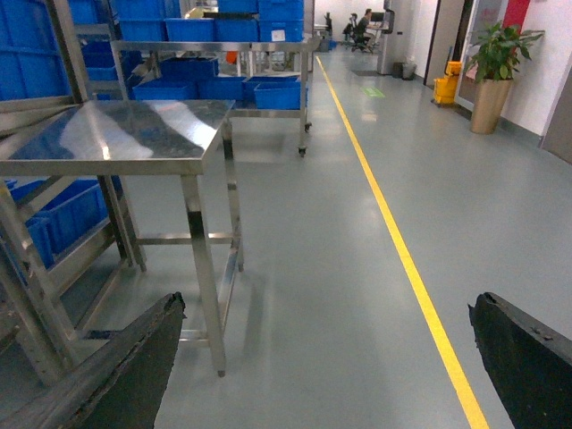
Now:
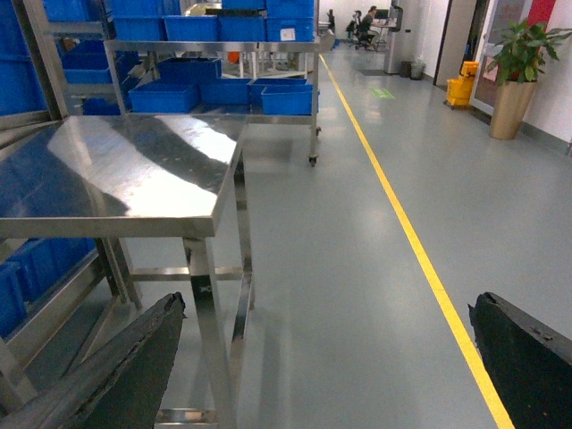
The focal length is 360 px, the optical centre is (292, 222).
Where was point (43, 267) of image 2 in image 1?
[65, 227]
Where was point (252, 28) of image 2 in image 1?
[246, 29]
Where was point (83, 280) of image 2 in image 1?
[96, 242]
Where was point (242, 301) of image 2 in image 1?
[231, 257]
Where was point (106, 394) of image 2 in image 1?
on the gripper
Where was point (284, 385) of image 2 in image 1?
[266, 327]
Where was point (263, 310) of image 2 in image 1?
[250, 272]
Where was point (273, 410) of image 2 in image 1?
[255, 345]
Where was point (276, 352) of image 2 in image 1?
[260, 303]
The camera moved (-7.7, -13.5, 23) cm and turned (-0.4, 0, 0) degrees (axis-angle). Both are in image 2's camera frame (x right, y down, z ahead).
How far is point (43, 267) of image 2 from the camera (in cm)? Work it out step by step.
In image 1: (65, 227)
Lens distortion: small
Without the rotation = (65, 227) rotated by (0.4, 0, 0) degrees = (65, 224)
Shift in y = 224 − 267 = -43 px
Pixels from centre = 224 − 222 = 2 px
Depth = (focal length × move down − pixels from centre × move ahead) / shift = (360 × (-13.5) − 2 × 23) / (-43) = (-4860 − 46) / (-43) = -4906 / (-43) = 114.1 cm
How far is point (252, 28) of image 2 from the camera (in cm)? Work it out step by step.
In image 1: (246, 29)
Lens distortion: small
Without the rotation = (246, 29) rotated by (0.4, 0, 0) degrees = (246, 26)
Shift in x = 246 − 252 = -6 px, too small to triangulate
Depth ≈ 250.5 cm
